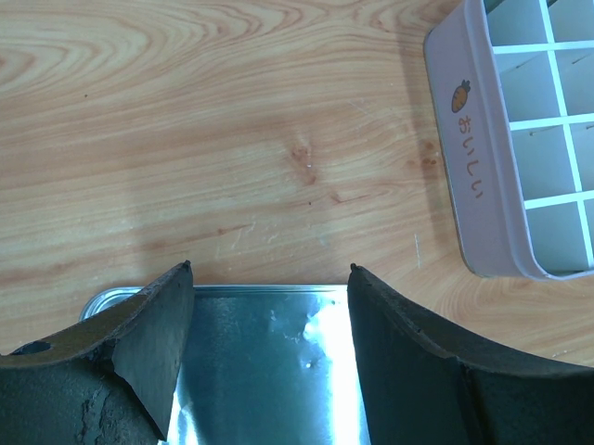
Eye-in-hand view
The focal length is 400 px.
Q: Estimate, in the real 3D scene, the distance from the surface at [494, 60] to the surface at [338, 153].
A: Close to 10.1 cm.
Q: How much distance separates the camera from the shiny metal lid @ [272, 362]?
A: The depth is 23.7 cm.
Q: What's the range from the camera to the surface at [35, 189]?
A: Somewhere near 21.6 cm.
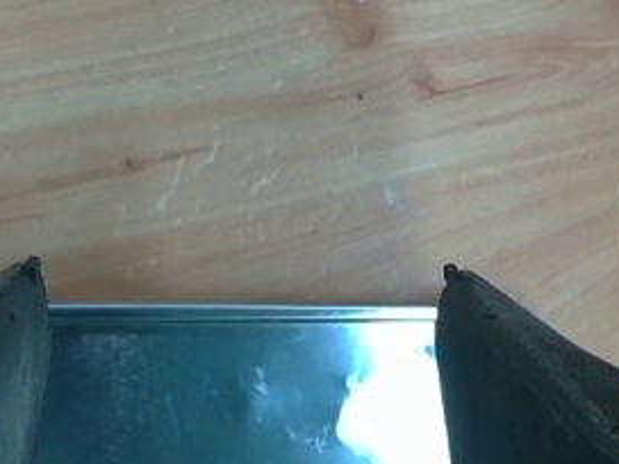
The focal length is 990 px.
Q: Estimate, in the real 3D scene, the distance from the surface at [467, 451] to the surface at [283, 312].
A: Close to 10.6 cm.
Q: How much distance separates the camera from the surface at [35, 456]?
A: The depth is 22.2 cm.
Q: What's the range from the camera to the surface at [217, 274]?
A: Somewhere near 23.4 cm.
